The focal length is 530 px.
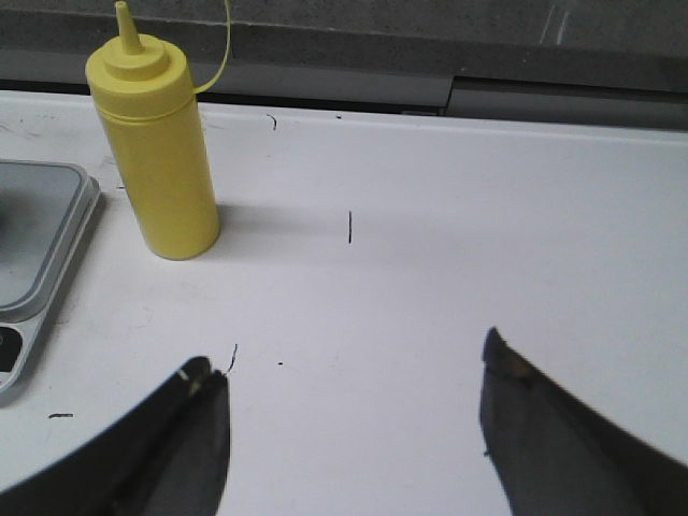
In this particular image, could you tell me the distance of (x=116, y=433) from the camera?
0.081 meters

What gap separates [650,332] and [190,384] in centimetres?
42.4

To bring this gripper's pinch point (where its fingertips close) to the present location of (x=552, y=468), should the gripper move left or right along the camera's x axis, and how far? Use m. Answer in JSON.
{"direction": "right", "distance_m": 0.029}

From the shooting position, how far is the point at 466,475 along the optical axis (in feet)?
1.126

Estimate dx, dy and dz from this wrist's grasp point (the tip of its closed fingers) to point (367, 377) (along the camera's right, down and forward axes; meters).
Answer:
(0.016, 0.063, 0.265)

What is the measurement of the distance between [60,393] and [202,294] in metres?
0.116

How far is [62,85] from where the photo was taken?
1.857 ft

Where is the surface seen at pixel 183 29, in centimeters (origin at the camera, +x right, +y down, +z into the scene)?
(-14.6, -20.0, 49.5)

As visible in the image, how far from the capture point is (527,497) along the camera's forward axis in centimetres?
9.1

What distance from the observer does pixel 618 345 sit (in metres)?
0.410

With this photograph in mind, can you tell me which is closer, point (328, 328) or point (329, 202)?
point (328, 328)

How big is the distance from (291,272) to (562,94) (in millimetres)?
349

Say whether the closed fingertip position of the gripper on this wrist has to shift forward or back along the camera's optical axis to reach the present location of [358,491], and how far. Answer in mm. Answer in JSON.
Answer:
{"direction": "forward", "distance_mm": 216}

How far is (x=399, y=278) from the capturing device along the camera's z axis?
17.29 inches

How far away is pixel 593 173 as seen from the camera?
536mm

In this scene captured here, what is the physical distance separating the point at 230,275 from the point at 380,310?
0.124 m

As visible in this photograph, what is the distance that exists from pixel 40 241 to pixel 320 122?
0.952 ft

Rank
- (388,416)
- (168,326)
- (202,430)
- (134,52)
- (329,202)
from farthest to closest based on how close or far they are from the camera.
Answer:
1. (329,202)
2. (168,326)
3. (388,416)
4. (134,52)
5. (202,430)

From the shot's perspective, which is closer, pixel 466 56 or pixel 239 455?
pixel 239 455

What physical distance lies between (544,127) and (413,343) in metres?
0.313

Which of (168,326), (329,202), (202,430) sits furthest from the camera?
(329,202)

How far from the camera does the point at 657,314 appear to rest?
431 mm

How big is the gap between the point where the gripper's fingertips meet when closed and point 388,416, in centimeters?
26.4

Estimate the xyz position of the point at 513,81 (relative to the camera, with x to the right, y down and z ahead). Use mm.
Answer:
(177, -169, 547)

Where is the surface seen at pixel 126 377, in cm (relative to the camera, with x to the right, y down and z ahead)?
(-14.9, 9.2, 37.1)

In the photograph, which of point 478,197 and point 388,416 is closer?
point 388,416

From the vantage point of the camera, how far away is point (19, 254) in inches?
15.21
